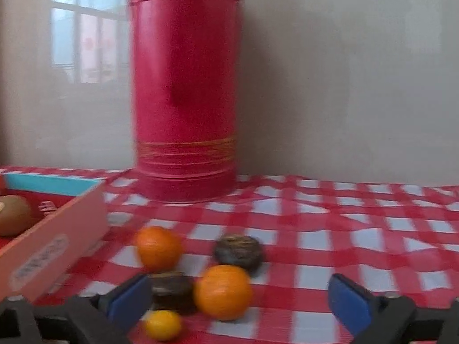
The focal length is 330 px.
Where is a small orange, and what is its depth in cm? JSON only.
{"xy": [223, 290], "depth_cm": 21.4}
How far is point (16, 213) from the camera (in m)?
0.308
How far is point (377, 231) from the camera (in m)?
0.336
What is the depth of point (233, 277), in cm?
22.1
